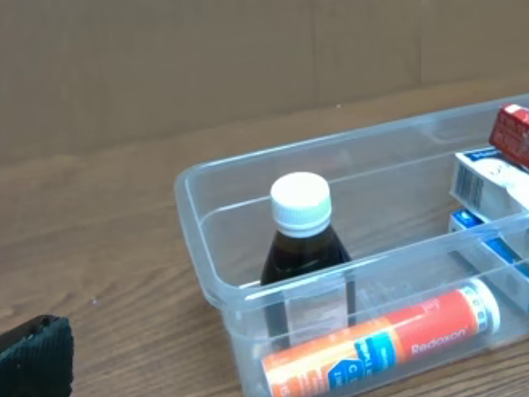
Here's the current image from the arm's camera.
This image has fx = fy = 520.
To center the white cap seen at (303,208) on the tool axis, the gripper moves 0.3 inches to the left and 2.3 inches down.
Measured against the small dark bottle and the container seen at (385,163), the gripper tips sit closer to the small dark bottle.
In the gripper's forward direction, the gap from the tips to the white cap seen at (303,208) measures 5.8 inches.
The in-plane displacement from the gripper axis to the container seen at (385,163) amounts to 1.8 inches to the right and 3.6 inches down.
